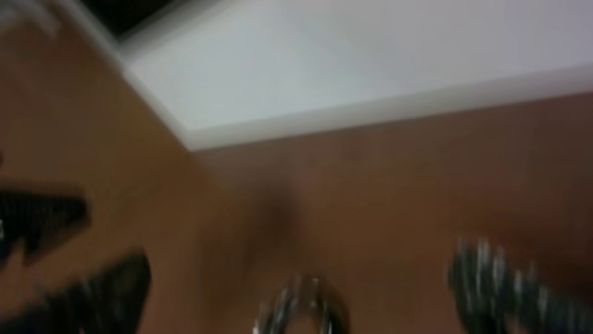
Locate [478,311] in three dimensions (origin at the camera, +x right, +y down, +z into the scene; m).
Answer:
(0.052, 0.041, 0.084)

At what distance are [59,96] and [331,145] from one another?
76.9 cm

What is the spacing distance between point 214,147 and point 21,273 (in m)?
0.595

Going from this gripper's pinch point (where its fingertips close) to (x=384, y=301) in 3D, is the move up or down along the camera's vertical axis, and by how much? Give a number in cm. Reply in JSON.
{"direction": "down", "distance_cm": 14.9}

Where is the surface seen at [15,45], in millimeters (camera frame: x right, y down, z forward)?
(-714, -307, 766)

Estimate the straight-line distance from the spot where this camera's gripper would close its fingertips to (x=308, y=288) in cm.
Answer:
41.5

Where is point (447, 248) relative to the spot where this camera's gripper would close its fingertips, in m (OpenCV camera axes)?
(0.212, 0.079, 0.317)

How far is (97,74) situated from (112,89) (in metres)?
0.056

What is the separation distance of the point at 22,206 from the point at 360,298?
406 mm

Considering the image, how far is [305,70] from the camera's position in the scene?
0.706 metres

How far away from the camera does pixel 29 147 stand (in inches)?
30.61

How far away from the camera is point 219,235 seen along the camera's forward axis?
26.61 inches

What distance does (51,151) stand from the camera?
81.5cm

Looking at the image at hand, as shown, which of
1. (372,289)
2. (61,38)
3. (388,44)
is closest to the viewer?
(372,289)

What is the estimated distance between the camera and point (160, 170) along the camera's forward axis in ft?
3.514

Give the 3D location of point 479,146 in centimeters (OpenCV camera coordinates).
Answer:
(31.0, -3.3, 49.9)

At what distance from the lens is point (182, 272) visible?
0.652 meters

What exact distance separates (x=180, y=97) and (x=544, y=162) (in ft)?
3.057

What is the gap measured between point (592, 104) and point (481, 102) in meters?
0.150

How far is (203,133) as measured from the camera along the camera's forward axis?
42.39 inches

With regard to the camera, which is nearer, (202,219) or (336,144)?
(336,144)

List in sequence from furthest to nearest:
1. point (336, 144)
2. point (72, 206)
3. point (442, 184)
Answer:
point (336, 144)
point (442, 184)
point (72, 206)

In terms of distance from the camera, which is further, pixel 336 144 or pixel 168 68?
pixel 168 68

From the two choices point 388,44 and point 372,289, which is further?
point 388,44

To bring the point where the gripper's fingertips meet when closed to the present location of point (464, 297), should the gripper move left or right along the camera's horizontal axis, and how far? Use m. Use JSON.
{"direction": "right", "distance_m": 0.053}

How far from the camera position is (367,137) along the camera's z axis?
0.651 m

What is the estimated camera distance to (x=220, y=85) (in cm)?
85.4
